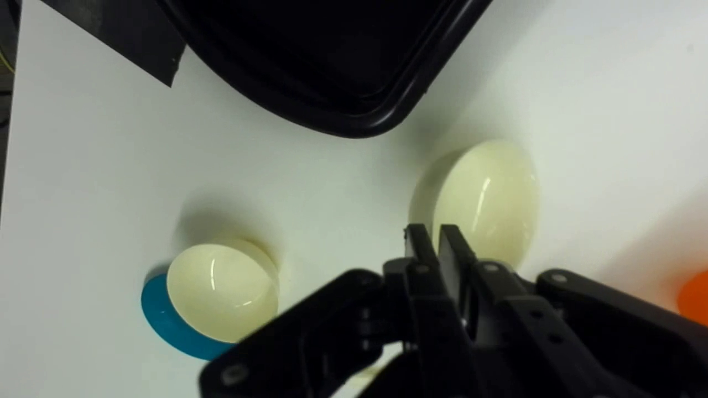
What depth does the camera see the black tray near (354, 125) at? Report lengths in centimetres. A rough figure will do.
22
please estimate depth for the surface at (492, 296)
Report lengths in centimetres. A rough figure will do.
11
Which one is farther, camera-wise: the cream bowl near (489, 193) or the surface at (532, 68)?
cream bowl near (489, 193)
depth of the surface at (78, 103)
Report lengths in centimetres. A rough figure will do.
28
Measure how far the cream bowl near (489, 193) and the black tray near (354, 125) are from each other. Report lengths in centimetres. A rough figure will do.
9
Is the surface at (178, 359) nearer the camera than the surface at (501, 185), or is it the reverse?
surface at (501, 185)
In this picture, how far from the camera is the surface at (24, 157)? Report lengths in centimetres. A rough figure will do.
31
